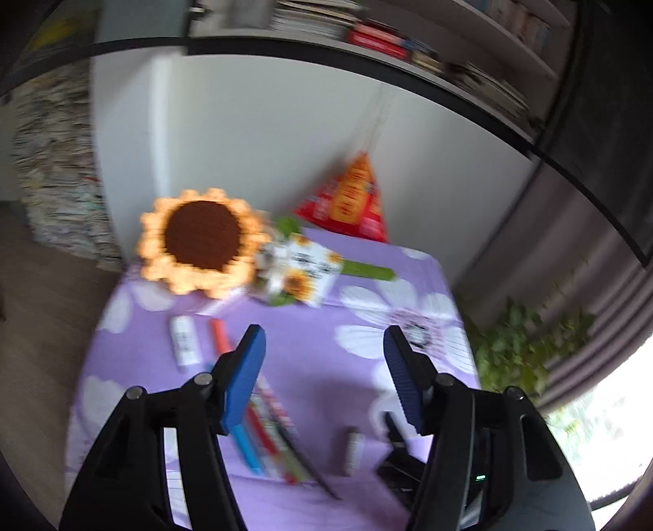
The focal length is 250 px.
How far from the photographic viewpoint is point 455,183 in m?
0.62

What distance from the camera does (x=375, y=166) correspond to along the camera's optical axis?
0.59 m

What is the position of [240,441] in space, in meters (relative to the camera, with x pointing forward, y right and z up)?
(0.202, -0.090, -0.181)

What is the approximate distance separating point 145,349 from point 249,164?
1.600 feet

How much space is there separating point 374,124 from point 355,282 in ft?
1.23

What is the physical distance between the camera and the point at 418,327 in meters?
0.38

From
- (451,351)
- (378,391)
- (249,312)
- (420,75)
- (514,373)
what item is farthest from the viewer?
(514,373)

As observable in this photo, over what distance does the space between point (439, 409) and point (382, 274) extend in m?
0.36

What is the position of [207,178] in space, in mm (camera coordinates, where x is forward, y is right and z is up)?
(585, -321, 236)

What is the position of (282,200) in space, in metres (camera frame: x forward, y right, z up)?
(0.651, -0.124, 0.179)

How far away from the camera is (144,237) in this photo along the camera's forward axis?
293 mm

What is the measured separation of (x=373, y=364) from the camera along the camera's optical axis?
1.038 ft

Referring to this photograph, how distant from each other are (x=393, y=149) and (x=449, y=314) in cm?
40.5

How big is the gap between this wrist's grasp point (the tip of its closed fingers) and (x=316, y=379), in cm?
18.4

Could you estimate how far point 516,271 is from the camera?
0.67 meters

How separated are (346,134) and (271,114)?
18.1 cm

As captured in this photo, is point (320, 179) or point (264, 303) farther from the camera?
point (320, 179)

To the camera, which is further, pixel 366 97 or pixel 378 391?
pixel 366 97

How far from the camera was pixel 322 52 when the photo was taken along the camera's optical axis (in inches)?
15.52

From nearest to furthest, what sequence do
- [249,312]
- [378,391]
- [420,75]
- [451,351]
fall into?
1. [378,391]
2. [249,312]
3. [451,351]
4. [420,75]

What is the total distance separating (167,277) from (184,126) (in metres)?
0.44

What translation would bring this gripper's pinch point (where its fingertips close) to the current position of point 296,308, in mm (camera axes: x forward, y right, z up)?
(217, -45, -23)

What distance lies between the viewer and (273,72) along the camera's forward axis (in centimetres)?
40.6

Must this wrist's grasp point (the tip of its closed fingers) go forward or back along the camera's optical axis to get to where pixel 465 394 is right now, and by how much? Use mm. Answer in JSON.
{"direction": "back", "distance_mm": 67}

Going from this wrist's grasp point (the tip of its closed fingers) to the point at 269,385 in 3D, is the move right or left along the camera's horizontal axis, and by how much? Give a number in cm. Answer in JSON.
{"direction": "left", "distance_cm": 6.8}

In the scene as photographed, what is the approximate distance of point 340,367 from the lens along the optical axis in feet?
0.99

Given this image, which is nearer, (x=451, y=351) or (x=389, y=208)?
(x=451, y=351)
